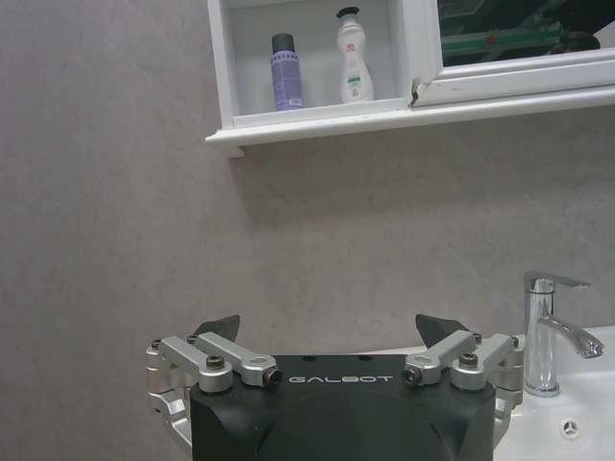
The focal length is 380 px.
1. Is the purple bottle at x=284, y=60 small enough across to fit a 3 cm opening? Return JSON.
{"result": false}
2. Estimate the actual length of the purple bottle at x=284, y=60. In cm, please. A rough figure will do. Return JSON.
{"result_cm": 12}
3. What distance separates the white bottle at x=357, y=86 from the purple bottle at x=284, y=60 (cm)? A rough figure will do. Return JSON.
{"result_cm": 12}
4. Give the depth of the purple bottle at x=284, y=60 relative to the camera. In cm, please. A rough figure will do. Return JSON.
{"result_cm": 56}
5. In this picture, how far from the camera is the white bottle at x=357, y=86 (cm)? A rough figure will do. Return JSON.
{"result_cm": 56}
